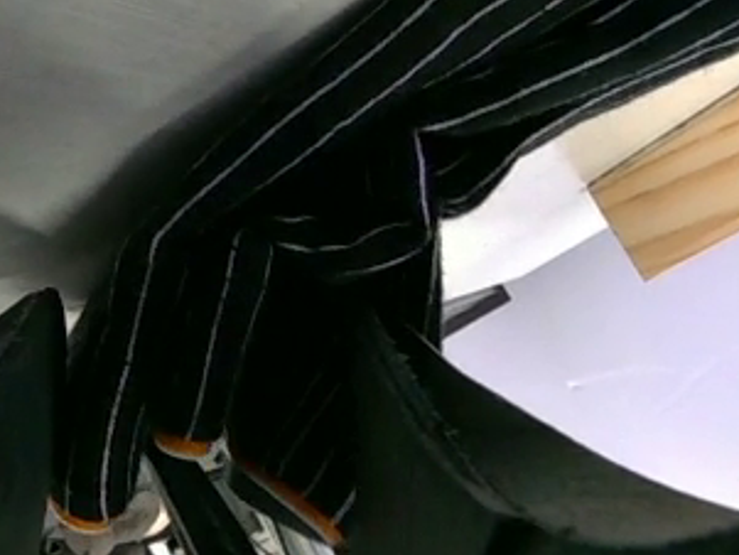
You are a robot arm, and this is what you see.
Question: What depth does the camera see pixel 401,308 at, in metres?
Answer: 0.136 metres or so.

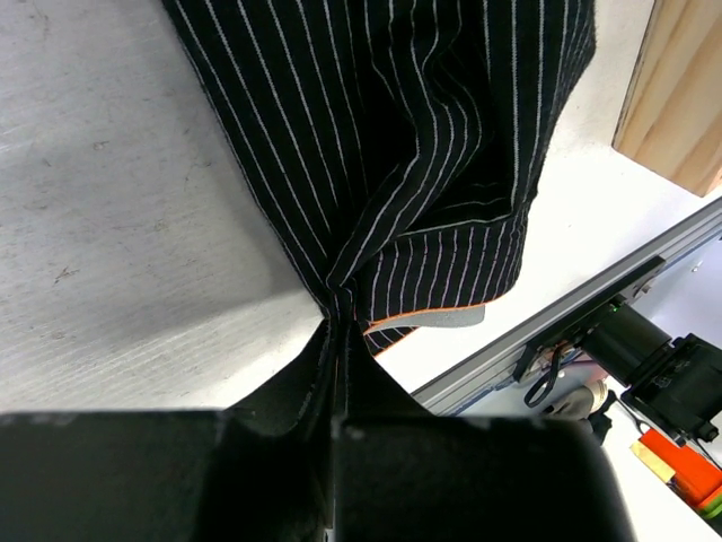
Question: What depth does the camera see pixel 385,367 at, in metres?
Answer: 0.242 metres or so.

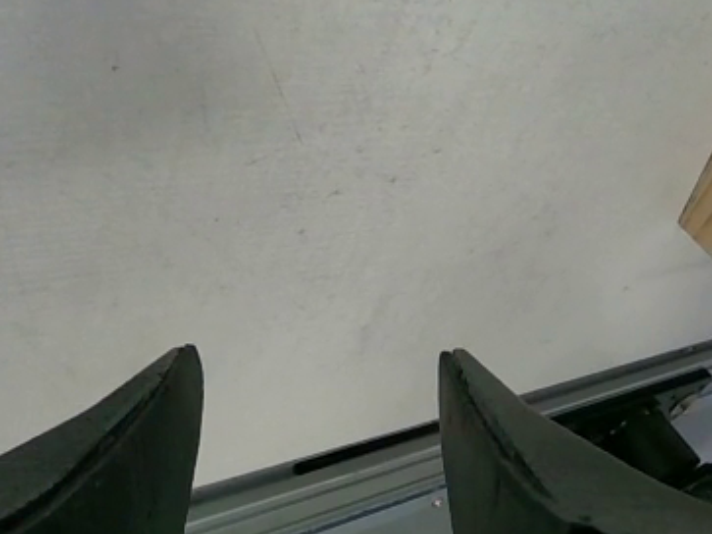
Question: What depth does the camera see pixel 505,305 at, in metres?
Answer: 0.410 metres or so.

